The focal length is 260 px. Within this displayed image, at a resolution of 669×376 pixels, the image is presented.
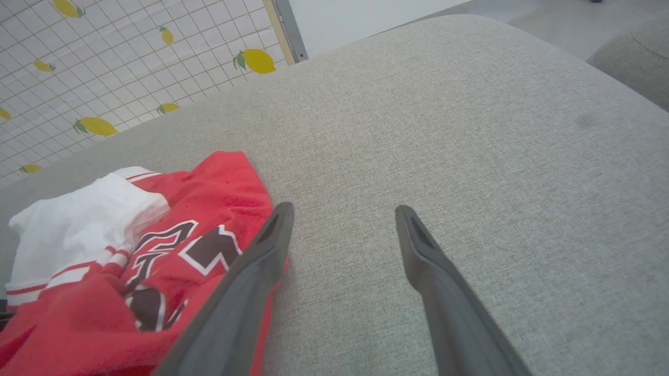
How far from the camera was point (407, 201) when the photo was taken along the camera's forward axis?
7.30 inches

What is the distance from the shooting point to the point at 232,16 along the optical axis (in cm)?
71.2

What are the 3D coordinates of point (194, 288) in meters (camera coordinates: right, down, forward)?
(-0.076, 0.055, 0.136)

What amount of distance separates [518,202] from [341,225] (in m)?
0.118

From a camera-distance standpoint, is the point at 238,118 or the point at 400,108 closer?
the point at 400,108

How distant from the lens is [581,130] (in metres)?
0.191

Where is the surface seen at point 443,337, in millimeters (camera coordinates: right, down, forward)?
(28, 39, 65)

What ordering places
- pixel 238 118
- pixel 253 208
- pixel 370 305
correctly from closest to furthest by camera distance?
1. pixel 370 305
2. pixel 253 208
3. pixel 238 118

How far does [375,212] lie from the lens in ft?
0.606

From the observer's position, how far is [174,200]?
8.07 inches

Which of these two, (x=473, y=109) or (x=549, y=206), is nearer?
(x=549, y=206)

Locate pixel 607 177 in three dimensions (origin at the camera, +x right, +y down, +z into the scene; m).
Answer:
(0.178, -0.005, 0.163)

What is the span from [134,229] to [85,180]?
20.2 centimetres

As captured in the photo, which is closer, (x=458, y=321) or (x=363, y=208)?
(x=458, y=321)

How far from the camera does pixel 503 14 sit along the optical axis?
1107mm

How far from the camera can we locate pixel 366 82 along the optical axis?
29.0 centimetres

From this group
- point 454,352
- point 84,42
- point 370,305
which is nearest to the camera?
point 454,352

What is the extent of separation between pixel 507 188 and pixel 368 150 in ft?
0.348

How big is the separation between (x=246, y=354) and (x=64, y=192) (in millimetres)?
389

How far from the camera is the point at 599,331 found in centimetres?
11.9

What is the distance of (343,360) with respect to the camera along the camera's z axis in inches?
5.32

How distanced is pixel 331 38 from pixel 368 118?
89.8 cm

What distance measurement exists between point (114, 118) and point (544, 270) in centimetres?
112.9
